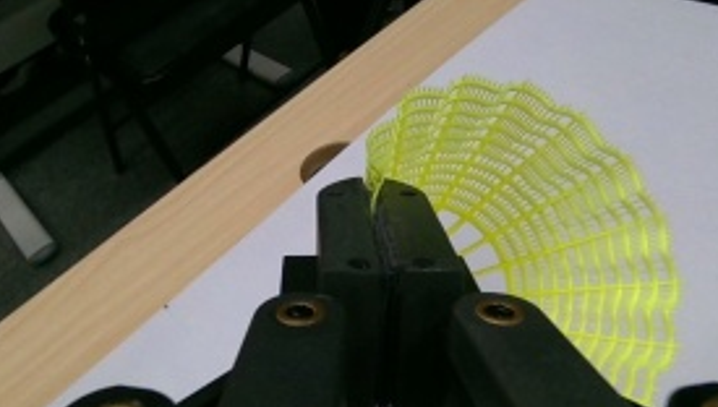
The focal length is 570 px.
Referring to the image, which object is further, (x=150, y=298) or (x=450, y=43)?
(x=450, y=43)

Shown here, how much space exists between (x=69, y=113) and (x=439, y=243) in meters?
1.801

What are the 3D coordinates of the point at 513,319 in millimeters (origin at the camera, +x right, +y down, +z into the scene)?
(20, 15, 75)

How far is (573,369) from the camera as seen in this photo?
65 mm

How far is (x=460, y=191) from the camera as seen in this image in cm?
16.7

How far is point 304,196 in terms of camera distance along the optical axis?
345 millimetres

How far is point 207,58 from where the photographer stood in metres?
1.000

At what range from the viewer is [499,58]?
16.00 inches

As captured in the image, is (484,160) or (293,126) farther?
(293,126)

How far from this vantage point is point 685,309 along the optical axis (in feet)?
0.861

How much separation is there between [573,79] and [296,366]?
36.1cm

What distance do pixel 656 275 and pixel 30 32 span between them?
5.135 ft

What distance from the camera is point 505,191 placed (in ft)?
0.541

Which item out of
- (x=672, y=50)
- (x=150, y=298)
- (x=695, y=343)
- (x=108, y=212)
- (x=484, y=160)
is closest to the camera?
(x=484, y=160)

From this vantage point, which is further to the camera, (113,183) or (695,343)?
(113,183)

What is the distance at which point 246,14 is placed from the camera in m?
1.025

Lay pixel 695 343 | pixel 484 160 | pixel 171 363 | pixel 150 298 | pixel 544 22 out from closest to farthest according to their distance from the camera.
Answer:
pixel 484 160, pixel 695 343, pixel 171 363, pixel 150 298, pixel 544 22

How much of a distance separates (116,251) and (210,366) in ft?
0.452

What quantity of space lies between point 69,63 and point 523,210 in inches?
78.95

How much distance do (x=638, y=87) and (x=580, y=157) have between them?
25.4 centimetres

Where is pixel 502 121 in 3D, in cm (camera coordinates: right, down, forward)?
(3.8, -2.2, 15.5)

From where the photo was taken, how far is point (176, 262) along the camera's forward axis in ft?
1.167

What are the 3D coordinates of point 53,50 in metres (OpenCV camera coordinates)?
(-0.986, -0.493, 1.792)
